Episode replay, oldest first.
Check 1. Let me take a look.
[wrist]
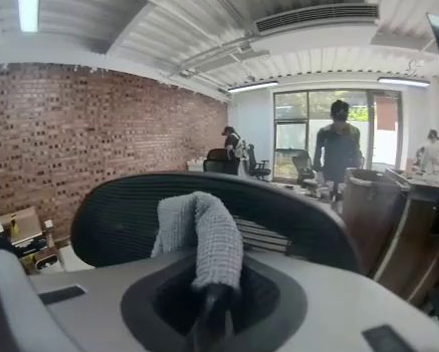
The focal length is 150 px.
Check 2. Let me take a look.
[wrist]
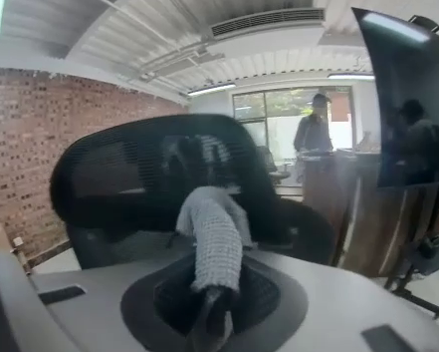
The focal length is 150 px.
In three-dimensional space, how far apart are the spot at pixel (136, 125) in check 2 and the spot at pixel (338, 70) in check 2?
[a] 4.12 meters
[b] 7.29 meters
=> a
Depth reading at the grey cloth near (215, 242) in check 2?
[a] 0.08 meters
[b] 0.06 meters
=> a
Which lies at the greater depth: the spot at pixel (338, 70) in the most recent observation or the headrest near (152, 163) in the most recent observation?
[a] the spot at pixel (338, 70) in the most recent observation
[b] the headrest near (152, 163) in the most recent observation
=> a
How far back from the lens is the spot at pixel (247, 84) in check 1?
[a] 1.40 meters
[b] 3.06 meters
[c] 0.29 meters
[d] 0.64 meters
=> b
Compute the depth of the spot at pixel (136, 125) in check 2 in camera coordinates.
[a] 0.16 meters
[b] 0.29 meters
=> a
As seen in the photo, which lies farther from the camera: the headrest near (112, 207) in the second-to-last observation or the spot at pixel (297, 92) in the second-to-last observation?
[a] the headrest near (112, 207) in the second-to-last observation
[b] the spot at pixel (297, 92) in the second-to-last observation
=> b
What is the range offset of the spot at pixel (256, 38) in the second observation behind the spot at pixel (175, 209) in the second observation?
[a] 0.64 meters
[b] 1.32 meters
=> b
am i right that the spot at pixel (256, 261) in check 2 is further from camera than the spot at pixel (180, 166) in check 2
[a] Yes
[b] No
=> b
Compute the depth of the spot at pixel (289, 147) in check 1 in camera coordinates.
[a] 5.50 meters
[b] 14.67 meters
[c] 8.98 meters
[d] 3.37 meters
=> d
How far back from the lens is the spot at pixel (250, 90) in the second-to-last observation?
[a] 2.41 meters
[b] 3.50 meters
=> b
